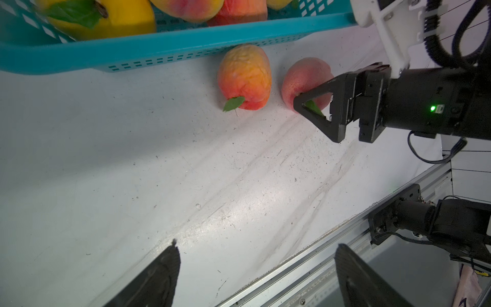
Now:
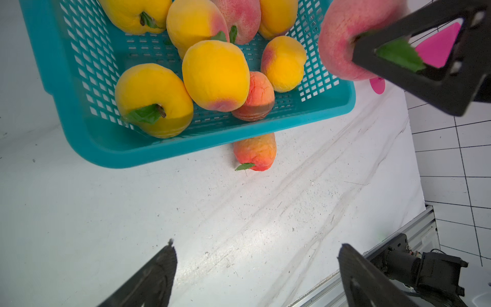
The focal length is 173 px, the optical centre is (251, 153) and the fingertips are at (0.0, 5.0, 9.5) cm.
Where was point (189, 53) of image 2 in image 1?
out of view
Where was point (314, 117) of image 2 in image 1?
[319, 23]
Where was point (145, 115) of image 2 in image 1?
[77, 15]
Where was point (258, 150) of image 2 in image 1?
[246, 76]
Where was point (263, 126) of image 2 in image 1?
[249, 27]
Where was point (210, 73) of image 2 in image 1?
out of view
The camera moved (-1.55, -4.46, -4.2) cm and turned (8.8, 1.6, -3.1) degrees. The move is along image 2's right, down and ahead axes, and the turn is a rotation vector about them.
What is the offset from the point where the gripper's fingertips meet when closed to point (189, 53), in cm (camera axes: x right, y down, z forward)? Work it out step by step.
Same point in image 1: out of view, so can't triangulate
Estimated depth ≈ 18.1 cm
Right of the camera ≈ -6.6 cm
Down from the camera ≈ -9.9 cm
From the fingertips = (right, down, depth) − fingertips = (-6.6, -9.9, 18.1) − (0.0, 5.0, 9.5) = (-6.6, -14.9, 8.6) cm
Is that point where the fingertips would close? no
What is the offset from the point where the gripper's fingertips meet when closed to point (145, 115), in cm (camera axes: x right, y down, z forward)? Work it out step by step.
Same point in image 1: (77, 15)
Lens distortion: small
Without the rotation = (77, 15) rotated by (-8.8, -1.6, 3.1) degrees = (93, 43)
Disparity in y = 43 − 115 = -72 px
Pixels from centre = 43 − 153 = -110 px
Depth = (focal length × move down − pixels from centre × move ahead) ÷ disparity = (173 × (-4.46) − (-110) × (-4.2)) ÷ (-72) = (-771.58 − 462) ÷ (-72) = -1233.58 ÷ (-72) = 17.1 cm
Right of the camera ≈ -10.6 cm
Down from the camera ≈ -3.6 cm
From the fingertips = (right, down, depth) − fingertips = (-10.6, -3.6, 17.1) − (0.0, 5.0, 9.5) = (-10.6, -8.6, 7.6) cm
Is that point where the fingertips would close? no
